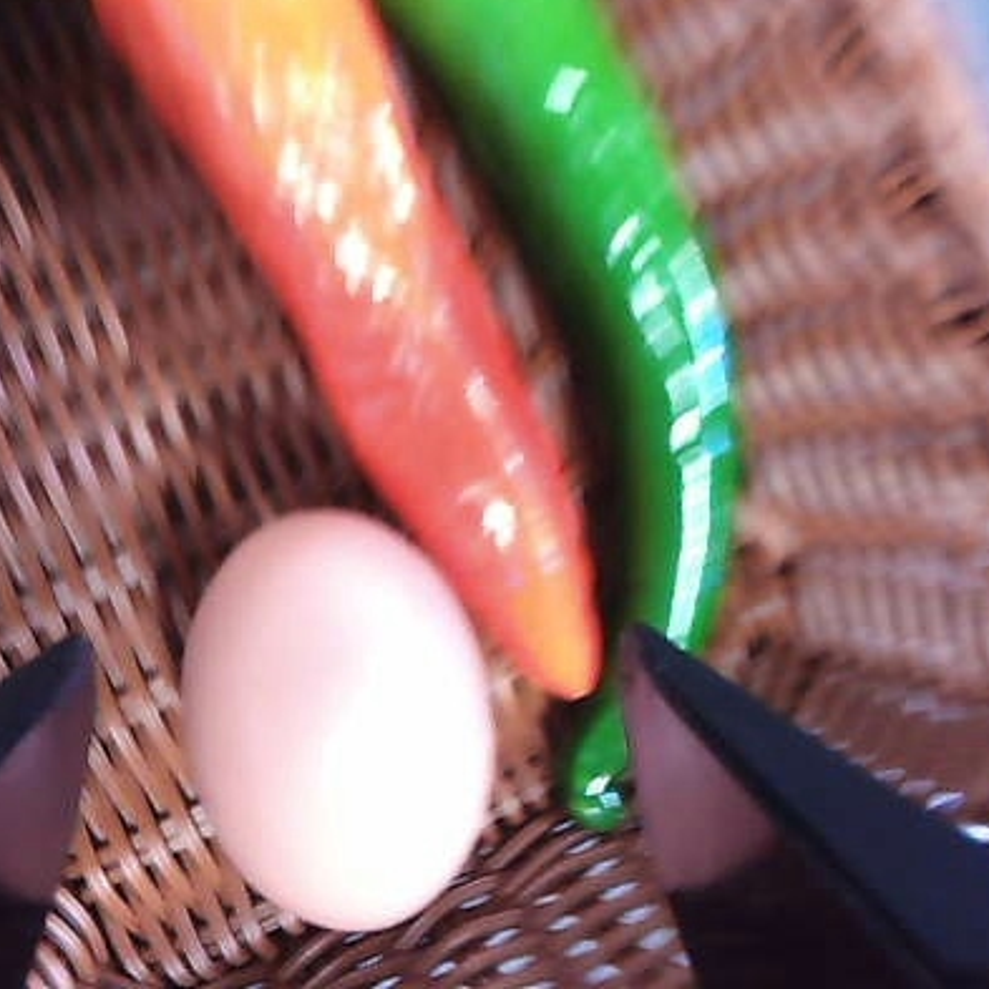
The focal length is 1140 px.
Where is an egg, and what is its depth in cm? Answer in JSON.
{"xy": [333, 680], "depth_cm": 15.2}
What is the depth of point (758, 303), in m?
0.187
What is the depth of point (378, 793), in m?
0.150
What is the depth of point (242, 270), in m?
0.194
